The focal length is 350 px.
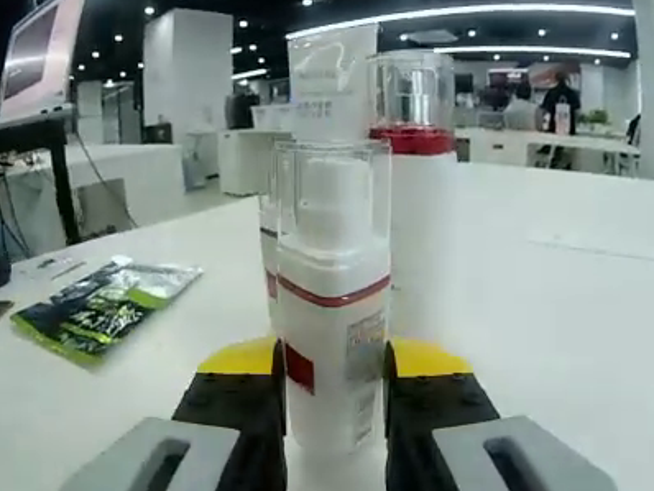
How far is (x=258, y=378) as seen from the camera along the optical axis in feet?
0.303

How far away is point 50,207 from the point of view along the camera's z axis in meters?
1.305

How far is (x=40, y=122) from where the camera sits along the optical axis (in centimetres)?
36.8

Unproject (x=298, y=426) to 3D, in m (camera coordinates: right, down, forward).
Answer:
(-0.011, 0.068, 0.117)

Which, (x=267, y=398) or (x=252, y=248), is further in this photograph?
(x=252, y=248)

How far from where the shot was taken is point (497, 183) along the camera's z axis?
661 millimetres

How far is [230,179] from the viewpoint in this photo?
3614 mm

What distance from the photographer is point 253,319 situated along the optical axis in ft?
0.843

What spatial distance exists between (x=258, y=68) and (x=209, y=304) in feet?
17.814

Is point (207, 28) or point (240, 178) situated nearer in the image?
point (240, 178)

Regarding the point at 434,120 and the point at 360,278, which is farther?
the point at 434,120

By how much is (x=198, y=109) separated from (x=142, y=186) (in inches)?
123.67

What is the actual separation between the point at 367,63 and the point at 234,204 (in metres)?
0.440

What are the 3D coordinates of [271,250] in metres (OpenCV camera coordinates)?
(-0.027, 0.003, 0.174)

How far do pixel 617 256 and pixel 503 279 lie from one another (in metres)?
0.166

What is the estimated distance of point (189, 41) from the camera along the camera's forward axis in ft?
13.253

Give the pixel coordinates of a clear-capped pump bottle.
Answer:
(334, 298)

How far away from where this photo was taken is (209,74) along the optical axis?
14.466ft
